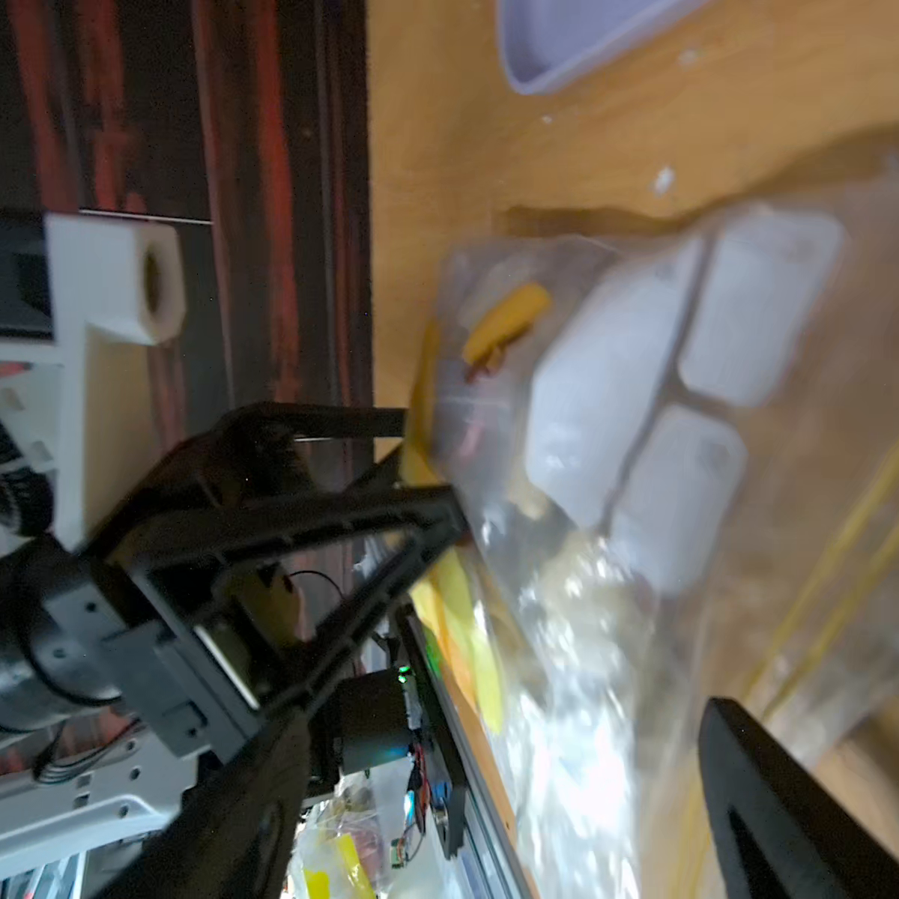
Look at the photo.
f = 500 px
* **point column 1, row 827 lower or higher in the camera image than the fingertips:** lower
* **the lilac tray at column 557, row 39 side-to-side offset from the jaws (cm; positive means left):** -1.8
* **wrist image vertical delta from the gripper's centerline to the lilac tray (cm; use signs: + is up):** 12.5
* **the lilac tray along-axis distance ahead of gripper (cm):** 13.5
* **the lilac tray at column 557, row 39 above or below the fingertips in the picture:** above
